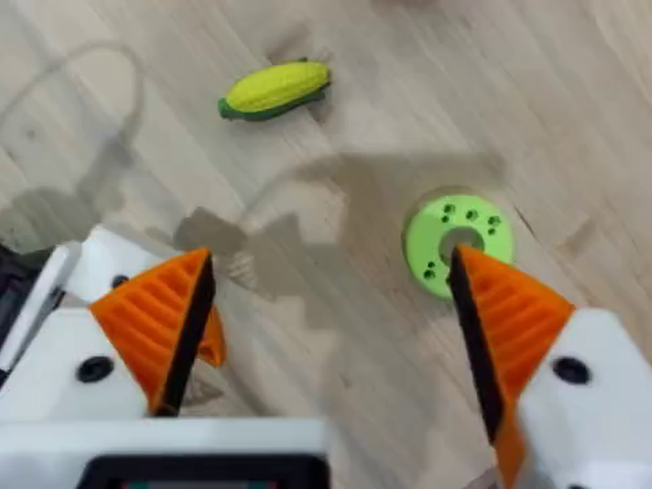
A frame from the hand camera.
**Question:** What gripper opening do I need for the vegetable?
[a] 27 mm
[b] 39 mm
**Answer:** b

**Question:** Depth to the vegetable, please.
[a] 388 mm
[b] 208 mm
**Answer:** a

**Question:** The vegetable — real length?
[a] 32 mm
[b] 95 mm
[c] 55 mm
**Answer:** b

